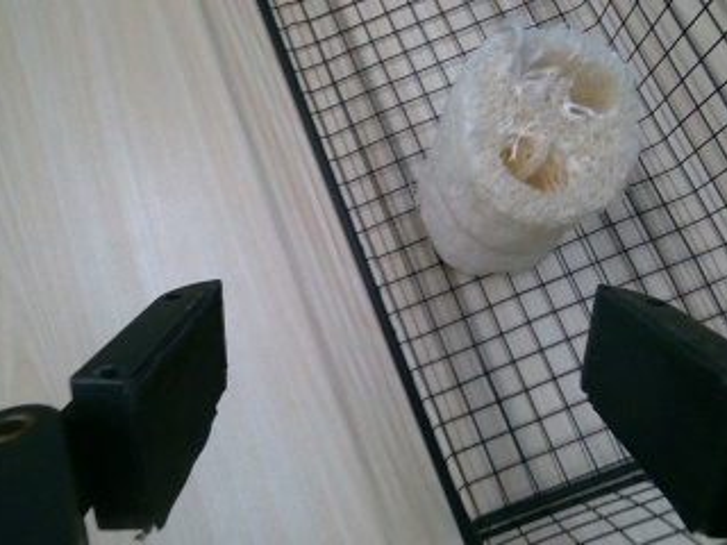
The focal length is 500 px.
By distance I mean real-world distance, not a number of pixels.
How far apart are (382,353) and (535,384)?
67 millimetres

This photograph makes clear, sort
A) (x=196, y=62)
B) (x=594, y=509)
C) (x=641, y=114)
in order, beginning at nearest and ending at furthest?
(x=594, y=509) → (x=641, y=114) → (x=196, y=62)

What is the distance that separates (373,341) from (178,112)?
6.05 inches

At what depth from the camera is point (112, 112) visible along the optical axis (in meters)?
0.255

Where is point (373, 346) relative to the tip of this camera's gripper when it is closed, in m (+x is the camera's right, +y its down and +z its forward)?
(-0.003, 0.027, 0.110)

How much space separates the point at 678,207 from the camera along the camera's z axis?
22.2 centimetres

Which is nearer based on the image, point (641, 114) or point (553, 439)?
point (553, 439)

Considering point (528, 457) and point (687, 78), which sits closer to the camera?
point (528, 457)

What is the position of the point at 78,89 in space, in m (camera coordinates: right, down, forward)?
(-0.152, -0.098, 0.259)

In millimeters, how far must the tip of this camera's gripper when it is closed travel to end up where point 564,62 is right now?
94

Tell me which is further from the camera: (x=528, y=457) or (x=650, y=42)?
(x=650, y=42)

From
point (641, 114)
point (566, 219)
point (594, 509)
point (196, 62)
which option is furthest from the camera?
point (196, 62)

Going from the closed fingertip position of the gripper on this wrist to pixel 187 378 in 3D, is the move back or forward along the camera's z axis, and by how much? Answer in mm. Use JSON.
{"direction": "back", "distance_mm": 34}

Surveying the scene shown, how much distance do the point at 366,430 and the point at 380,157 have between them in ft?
0.414

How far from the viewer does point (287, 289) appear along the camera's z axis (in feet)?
0.754

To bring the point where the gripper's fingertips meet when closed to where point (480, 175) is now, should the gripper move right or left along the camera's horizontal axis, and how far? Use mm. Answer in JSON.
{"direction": "right", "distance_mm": 27}

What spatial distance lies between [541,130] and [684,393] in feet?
0.320

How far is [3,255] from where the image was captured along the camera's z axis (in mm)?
245

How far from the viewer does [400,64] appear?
0.805ft

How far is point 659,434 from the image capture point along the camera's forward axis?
0.254 feet

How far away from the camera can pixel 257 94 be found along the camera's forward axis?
249mm

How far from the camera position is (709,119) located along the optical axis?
228 millimetres

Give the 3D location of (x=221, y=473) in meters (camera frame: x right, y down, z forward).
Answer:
(-0.063, 0.089, 0.218)

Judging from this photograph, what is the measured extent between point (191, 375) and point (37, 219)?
0.722ft

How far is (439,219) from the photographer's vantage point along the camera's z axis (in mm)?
191

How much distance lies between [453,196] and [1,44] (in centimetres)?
27.2

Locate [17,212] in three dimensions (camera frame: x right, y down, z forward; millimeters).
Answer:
(-178, -31, 249)
